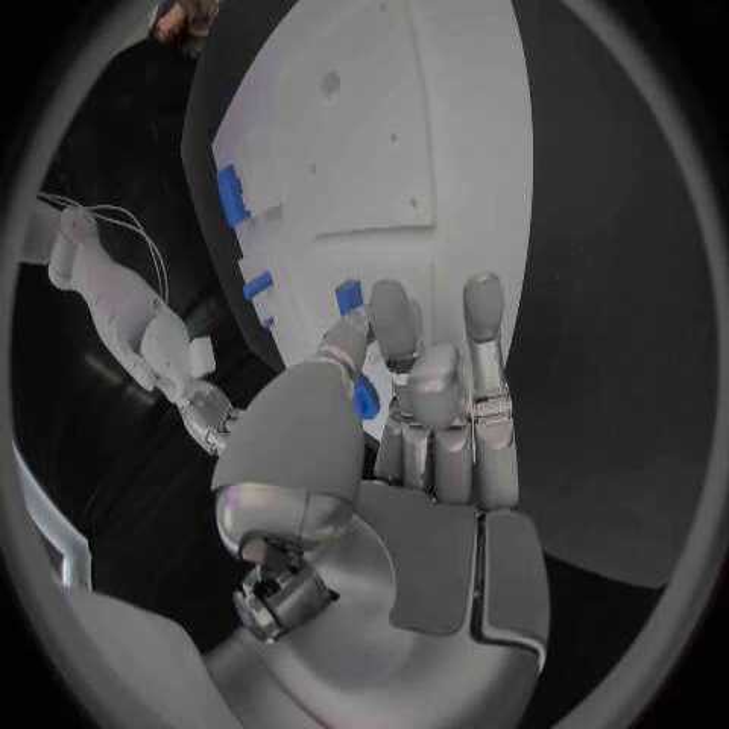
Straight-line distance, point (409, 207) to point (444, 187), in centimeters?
Around 2.1 cm.
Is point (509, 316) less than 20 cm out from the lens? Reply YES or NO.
YES.
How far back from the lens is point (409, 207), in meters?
Around 0.098 m.
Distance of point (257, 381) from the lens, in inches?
Around 45.8 in.
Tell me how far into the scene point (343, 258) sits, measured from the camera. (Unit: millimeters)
Around 153 mm.
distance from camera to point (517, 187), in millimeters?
Around 65 mm.
